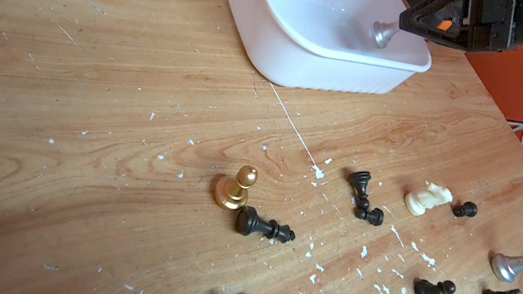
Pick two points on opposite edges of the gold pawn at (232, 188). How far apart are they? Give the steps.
Real size ≈ 3.3 cm
Endpoints: (225, 208), (242, 166)
Apparent size = sqrt((242 - 225)^2 + (208 - 166)^2) = 45 px
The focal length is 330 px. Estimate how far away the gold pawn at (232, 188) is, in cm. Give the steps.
Depth = focal length * real size / apparent size = 330 * 3.3 / 45 = 24.2 cm
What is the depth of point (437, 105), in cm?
50.1
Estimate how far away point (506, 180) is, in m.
0.509
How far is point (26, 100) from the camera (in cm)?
19.8
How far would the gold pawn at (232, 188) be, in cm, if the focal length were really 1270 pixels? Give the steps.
Depth = focal length * real size / apparent size = 1270 * 3.3 / 45 = 93.1 cm
